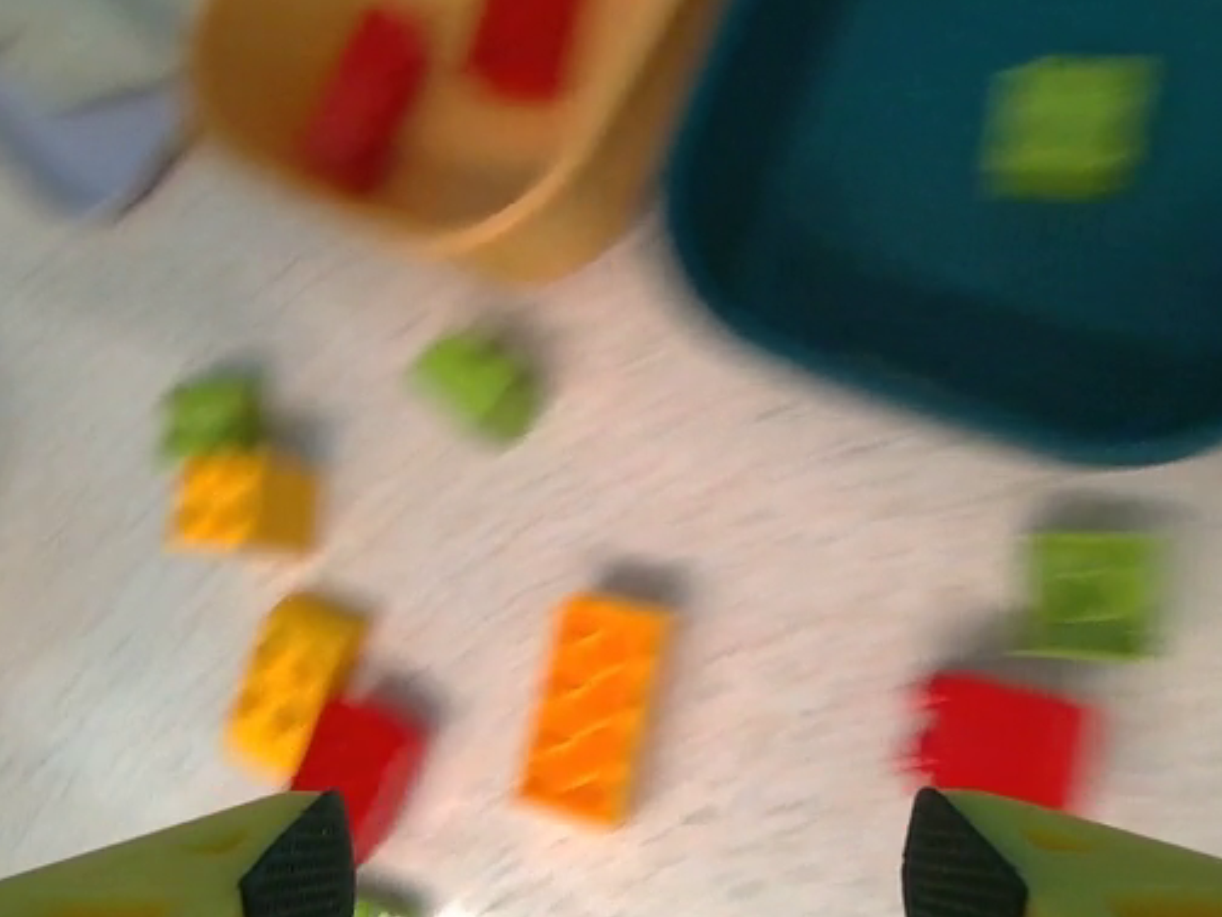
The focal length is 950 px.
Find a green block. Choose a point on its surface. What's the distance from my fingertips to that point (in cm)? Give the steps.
Where the fingertips would meet: pixel (628, 838), depth ≈ 9.3 cm
Green block: pixel (1099, 583), depth ≈ 24.0 cm
Ahead = object depth − fingertip depth = 24.0 − 9.3 = 14.7 cm
Right of the fingertips ≈ 12.2 cm
Down from the fingertips ≈ -1.0 cm
Distance = √(ahead² + right² + down²) = √(14.7² + 12.2² + (-1.0)²) = 19.1 cm
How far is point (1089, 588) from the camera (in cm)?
24.1
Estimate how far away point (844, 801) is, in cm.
27.0
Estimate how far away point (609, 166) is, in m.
0.276
